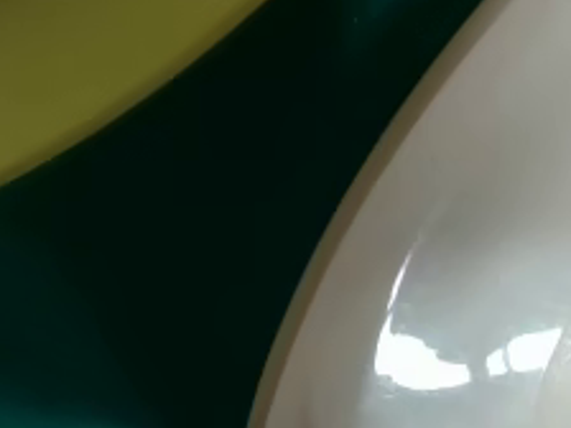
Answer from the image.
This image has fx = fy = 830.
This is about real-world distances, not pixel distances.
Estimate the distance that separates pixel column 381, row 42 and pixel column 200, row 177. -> 24 millimetres
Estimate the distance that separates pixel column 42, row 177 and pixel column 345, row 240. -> 34 millimetres
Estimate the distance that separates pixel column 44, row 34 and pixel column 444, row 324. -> 54 millimetres
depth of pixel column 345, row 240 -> 92 millimetres
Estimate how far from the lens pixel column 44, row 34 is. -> 80 millimetres
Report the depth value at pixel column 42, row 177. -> 88 millimetres
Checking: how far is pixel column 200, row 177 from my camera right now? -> 90 millimetres
